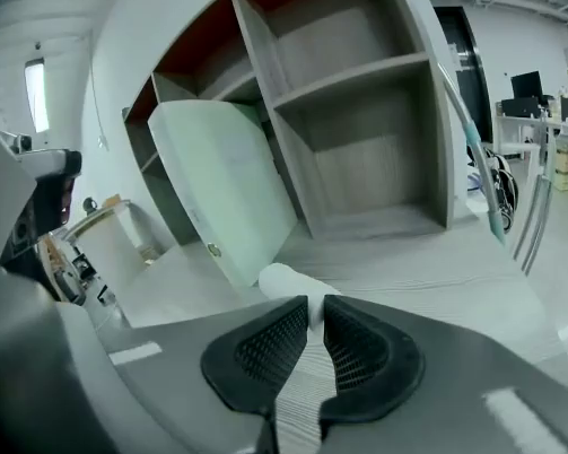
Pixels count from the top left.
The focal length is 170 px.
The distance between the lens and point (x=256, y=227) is 333 millimetres.
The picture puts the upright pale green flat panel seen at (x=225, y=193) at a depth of 278 millimetres.
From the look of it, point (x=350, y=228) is 340 millimetres from the camera.
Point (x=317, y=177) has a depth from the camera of 380 millimetres.
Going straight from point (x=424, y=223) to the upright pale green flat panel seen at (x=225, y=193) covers 362 millimetres.
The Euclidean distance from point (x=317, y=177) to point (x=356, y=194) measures 103 millimetres.
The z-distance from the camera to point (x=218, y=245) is 274 millimetres.
